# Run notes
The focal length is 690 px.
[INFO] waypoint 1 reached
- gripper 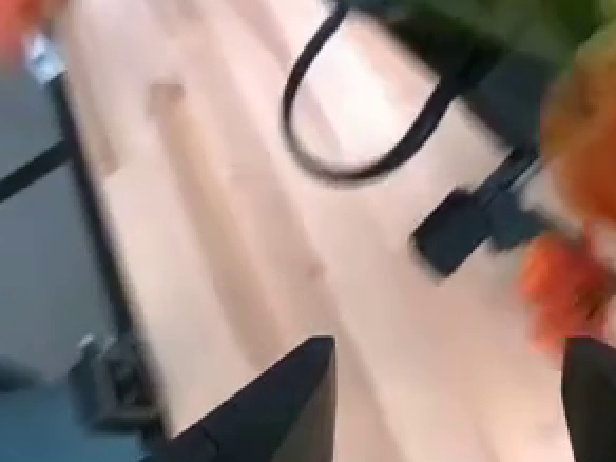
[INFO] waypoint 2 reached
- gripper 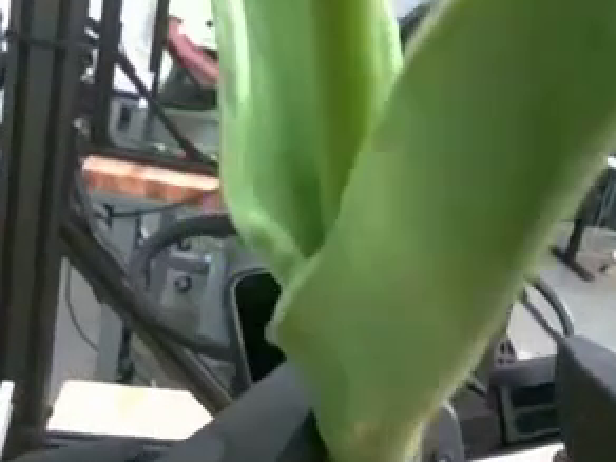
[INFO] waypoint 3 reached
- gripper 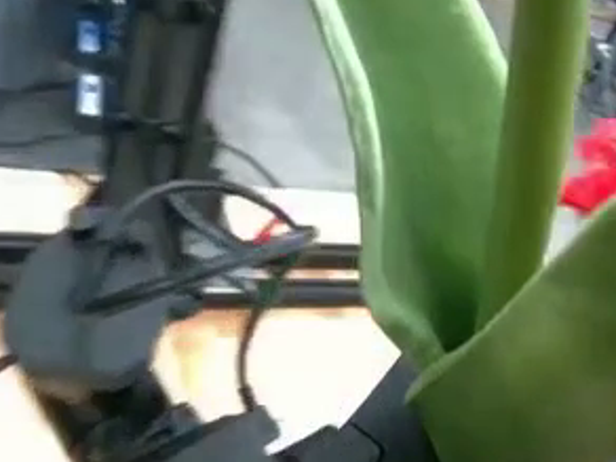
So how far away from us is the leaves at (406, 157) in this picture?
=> Approx. 9.7 centimeters.
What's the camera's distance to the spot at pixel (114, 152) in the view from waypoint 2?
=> Approx. 167.3 centimeters.
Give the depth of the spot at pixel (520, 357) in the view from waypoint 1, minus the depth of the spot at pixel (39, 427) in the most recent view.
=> -10.9 centimeters.
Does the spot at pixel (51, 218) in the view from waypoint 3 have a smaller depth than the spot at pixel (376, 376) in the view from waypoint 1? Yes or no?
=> No.
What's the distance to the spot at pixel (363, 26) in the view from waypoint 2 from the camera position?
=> Approx. 6.5 centimeters.
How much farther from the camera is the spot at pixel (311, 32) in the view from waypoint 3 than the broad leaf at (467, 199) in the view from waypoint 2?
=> 338.2 centimeters.
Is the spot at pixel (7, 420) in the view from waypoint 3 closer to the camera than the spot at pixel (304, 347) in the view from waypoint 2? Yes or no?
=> No.
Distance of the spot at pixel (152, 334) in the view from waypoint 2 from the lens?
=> Approx. 51.0 centimeters.
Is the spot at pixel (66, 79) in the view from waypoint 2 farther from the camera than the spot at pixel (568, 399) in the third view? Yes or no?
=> Yes.
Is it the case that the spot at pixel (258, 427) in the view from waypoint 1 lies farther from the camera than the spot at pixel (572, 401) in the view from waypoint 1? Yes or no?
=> No.
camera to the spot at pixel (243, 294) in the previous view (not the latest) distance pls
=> Approx. 21.6 centimeters.
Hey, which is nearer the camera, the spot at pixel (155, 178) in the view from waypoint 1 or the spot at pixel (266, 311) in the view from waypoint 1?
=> The spot at pixel (266, 311) in the view from waypoint 1.
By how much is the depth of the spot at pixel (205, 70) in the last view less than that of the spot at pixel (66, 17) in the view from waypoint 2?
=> 9.2 centimeters.
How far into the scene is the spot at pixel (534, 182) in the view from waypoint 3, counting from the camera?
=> Approx. 7.4 centimeters.
